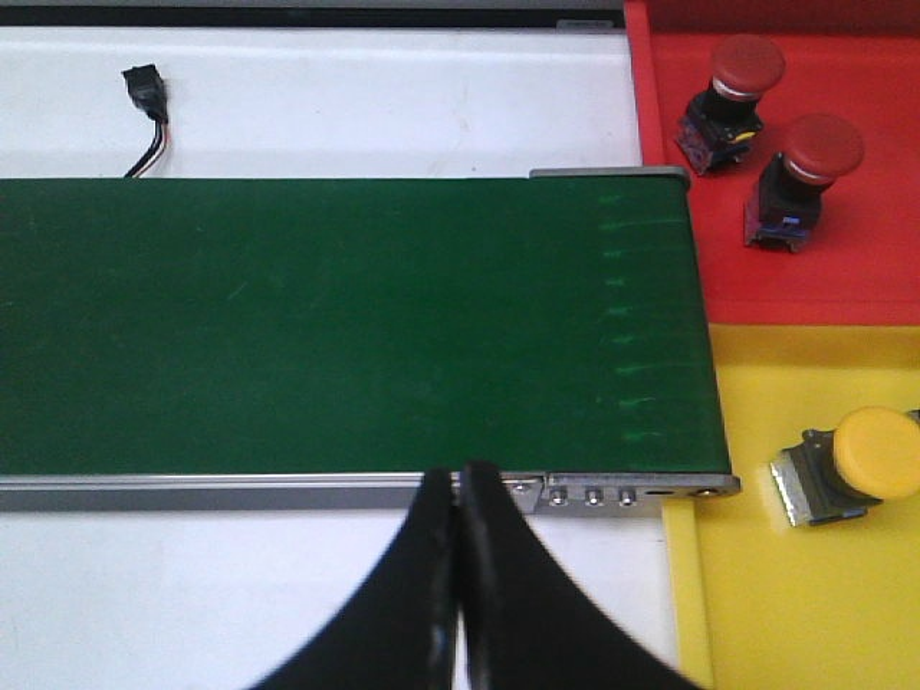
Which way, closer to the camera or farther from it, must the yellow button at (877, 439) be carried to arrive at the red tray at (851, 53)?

farther

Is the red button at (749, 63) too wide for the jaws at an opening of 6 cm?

no

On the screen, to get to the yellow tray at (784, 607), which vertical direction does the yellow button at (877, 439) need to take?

down

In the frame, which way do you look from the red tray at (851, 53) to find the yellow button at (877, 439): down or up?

down

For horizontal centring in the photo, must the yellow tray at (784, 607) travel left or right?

left

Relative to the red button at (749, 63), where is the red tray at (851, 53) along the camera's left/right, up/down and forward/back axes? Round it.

11 cm to the right, 5 cm up, 10 cm forward

